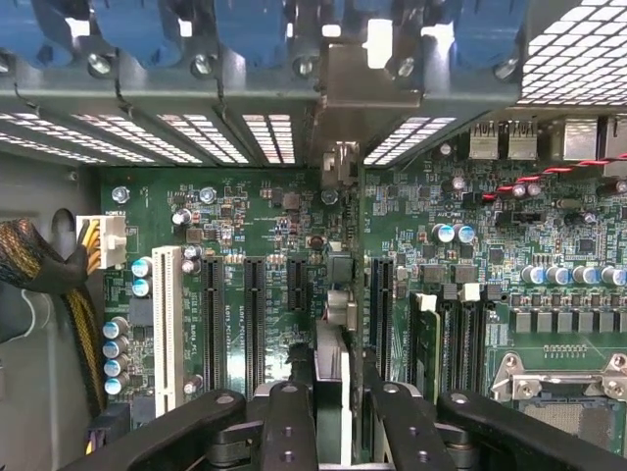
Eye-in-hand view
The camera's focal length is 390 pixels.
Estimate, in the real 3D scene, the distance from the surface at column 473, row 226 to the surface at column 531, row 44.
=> It comes to 10.3cm.
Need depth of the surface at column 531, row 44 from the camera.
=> That's 9.8cm.
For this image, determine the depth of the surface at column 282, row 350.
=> Roughly 18.9cm.
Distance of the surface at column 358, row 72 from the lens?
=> 7.9cm.
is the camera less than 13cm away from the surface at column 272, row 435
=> yes
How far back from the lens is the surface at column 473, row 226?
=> Approximately 18.9cm.
